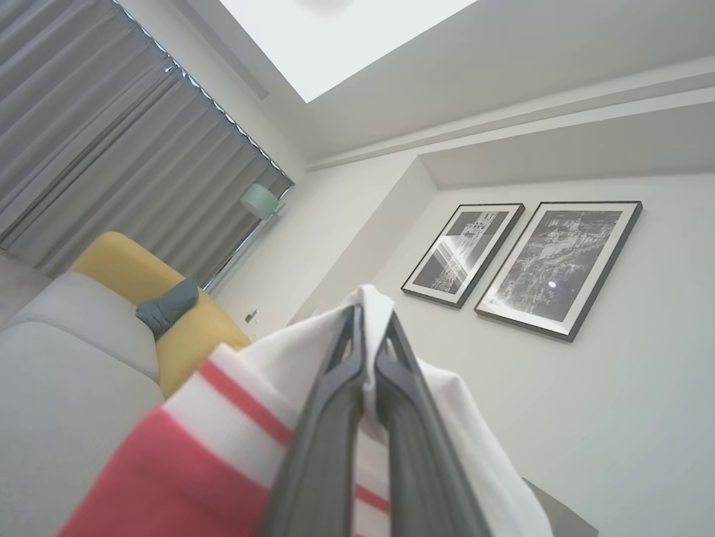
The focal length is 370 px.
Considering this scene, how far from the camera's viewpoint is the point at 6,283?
226.2 cm

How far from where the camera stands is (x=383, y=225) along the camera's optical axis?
2.248m

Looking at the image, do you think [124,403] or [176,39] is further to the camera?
[176,39]

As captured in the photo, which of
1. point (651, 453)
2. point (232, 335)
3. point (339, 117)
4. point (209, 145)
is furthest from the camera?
point (209, 145)

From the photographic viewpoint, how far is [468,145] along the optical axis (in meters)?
1.948

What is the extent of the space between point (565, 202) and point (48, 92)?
3.750m

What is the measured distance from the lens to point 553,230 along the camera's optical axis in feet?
5.000

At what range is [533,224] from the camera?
1640 mm

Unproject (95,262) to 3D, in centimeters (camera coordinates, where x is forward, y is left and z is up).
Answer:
(244.7, 176.0, 3.8)

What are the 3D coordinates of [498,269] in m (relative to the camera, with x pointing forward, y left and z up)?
(1.608, -0.630, -0.005)

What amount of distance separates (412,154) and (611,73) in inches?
45.62

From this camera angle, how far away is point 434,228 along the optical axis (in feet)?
7.056

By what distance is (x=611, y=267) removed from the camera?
125.8 cm

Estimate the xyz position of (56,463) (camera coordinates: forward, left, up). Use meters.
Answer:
(0.677, 0.587, -0.379)

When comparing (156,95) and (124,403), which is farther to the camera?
(156,95)

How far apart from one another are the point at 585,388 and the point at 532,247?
0.667 meters

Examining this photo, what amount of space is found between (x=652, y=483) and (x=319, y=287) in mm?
1625

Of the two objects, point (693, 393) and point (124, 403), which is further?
point (124, 403)

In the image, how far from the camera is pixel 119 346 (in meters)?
1.569

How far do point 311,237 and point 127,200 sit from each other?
6.130ft

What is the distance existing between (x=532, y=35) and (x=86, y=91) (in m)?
3.347

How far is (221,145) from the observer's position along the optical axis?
144.47 inches

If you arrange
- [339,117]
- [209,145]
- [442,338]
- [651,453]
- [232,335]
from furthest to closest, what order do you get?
[209,145]
[339,117]
[232,335]
[442,338]
[651,453]
